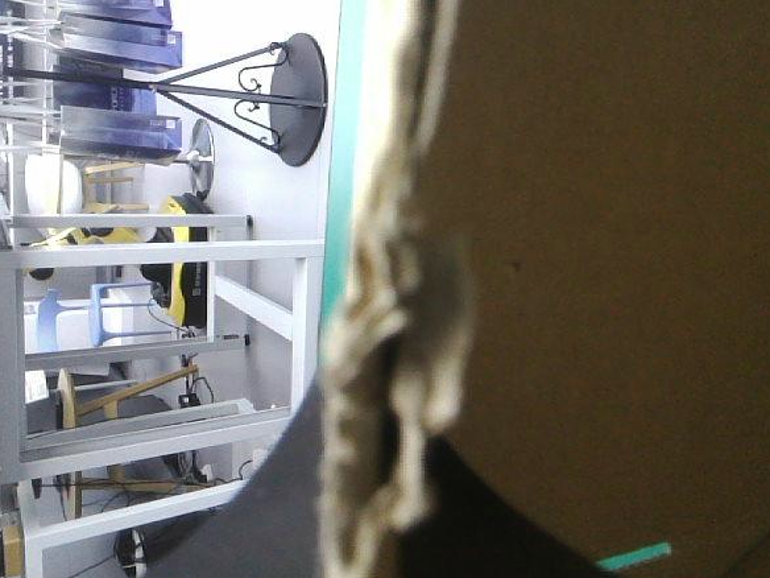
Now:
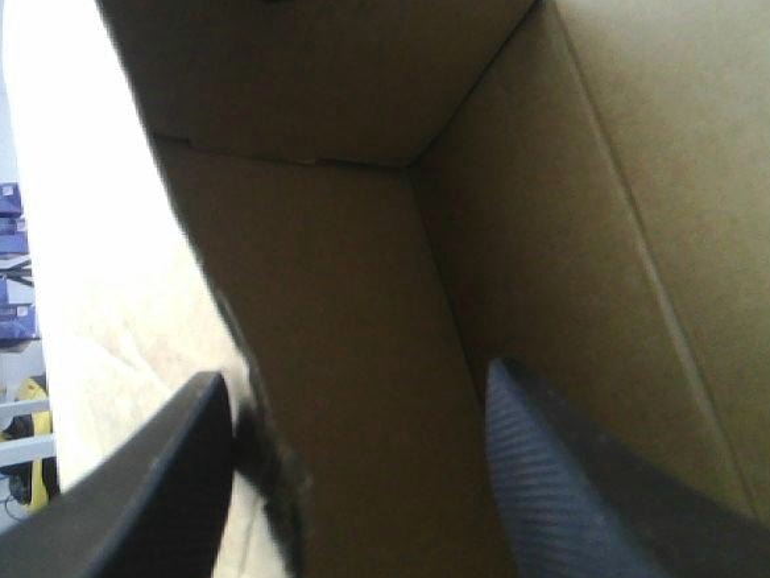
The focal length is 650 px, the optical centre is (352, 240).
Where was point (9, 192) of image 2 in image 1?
[160, 3]
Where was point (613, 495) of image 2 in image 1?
on the gripper
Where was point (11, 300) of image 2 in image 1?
[160, 112]
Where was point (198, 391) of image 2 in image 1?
on the gripper
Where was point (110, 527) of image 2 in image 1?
on the gripper
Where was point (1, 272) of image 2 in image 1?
[152, 84]
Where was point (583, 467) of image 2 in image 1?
on the gripper
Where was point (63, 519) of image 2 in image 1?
on the gripper
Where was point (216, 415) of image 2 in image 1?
on the gripper
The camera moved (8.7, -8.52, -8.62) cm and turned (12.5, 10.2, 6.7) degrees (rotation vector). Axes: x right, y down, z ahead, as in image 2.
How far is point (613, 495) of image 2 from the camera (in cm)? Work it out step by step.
Match in image 1: it moves with the camera, so can't triangulate
Depth ~ 7.4 cm
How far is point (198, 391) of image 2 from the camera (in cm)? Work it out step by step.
Match in image 1: it moves with the camera, so can't triangulate
Depth ~ 10.5 cm
